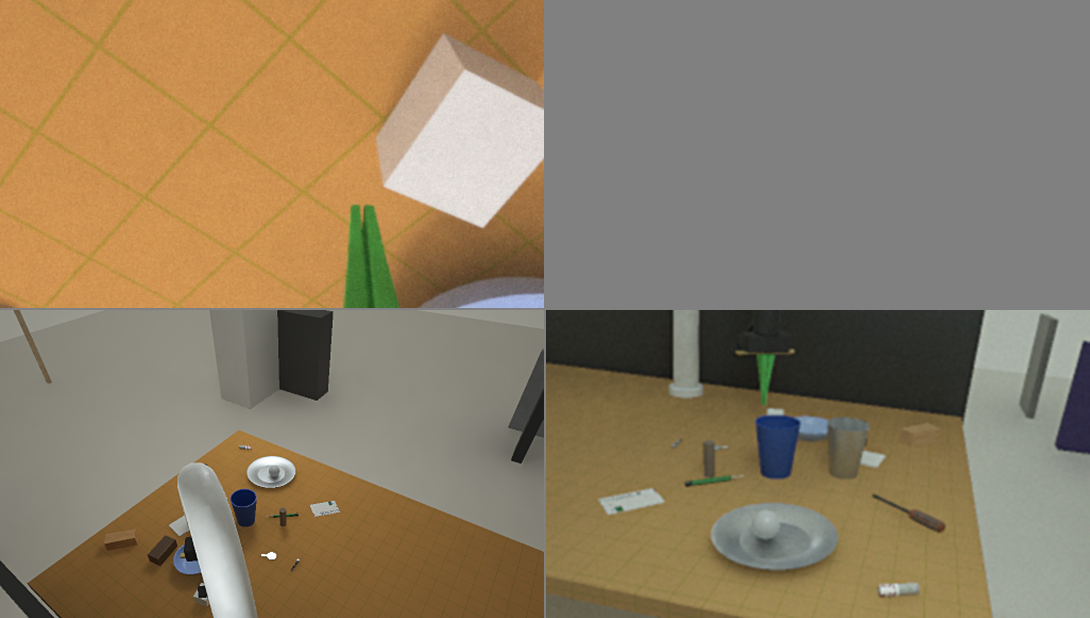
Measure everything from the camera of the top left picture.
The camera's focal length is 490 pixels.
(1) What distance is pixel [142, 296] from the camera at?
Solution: 22.2 cm.
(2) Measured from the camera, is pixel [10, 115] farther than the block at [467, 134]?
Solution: Yep
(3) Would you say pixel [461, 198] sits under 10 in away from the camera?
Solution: Yep
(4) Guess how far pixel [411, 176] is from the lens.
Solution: Approximately 14.1 cm.
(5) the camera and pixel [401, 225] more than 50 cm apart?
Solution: Nope
